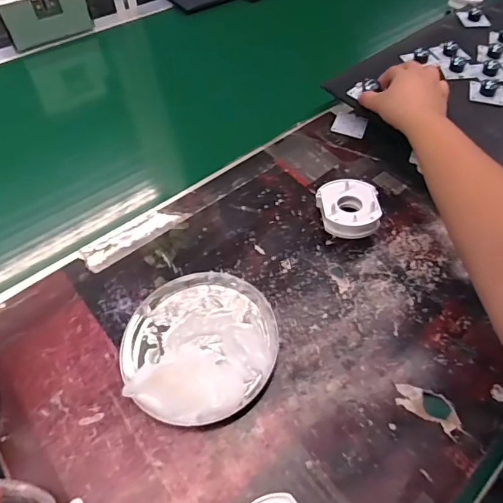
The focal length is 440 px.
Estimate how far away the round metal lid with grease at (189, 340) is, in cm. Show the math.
Endpoints: (119, 352), (279, 351)
Actual span ~ 13.5 cm
Span in pixels = sqrt((279 - 119)**2 + (352 - 351)**2) = 160 px
Distance = focal length * actual span / span in pixels = 440 * 13.5 / 160 = 37.1 cm
